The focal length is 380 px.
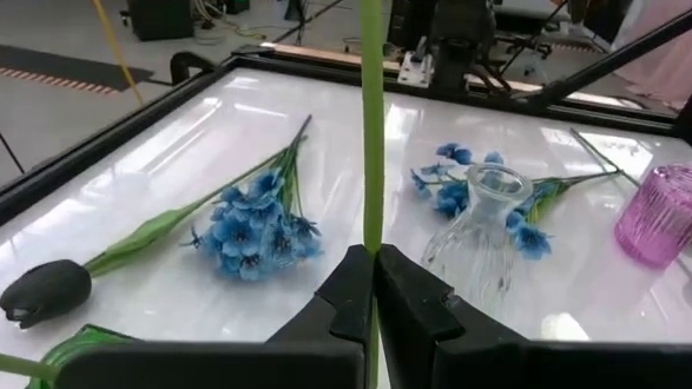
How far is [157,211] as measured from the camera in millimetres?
345

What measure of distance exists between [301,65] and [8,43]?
155.11 inches

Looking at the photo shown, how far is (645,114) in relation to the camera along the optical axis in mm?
633

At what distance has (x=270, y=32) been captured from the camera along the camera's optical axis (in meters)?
4.109

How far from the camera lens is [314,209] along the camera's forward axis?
0.370 m

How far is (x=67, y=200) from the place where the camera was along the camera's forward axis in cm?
34.5

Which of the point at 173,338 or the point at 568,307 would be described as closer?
the point at 173,338

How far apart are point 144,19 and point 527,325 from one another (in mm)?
4131

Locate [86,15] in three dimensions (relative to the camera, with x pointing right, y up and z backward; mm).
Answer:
(-2824, 1943, -4086)

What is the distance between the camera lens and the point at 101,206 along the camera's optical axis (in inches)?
13.54

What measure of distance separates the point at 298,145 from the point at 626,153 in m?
0.450

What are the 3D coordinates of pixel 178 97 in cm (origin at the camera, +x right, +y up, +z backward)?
(-23.4, 13.6, -52.9)

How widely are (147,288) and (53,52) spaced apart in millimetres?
3872

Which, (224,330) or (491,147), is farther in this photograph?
(491,147)

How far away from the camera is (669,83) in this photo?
334.0cm

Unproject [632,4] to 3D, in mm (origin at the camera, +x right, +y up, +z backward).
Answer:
(2783, 1850, -3792)

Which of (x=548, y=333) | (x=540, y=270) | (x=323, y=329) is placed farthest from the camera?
(x=540, y=270)

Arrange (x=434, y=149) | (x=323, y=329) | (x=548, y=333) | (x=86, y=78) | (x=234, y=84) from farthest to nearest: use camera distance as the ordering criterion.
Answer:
(x=86, y=78) > (x=234, y=84) > (x=434, y=149) > (x=548, y=333) > (x=323, y=329)

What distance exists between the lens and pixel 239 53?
0.687 m

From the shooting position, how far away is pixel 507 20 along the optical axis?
3.638ft

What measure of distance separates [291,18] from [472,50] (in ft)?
14.683

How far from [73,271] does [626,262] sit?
447 millimetres

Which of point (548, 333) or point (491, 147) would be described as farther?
point (491, 147)
